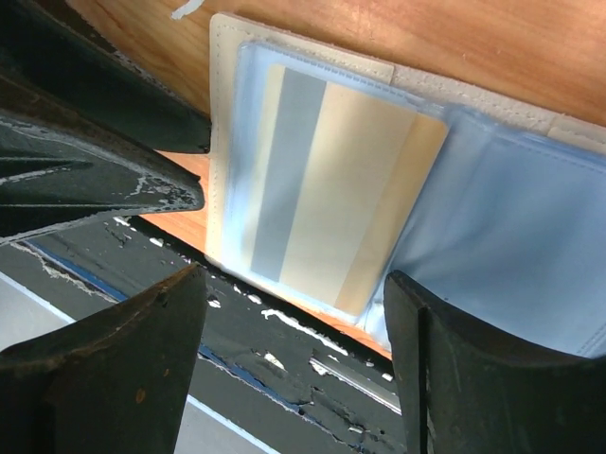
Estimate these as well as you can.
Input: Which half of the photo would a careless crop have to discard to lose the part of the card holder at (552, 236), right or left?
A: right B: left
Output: A
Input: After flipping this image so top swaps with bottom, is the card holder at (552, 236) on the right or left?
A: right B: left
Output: A
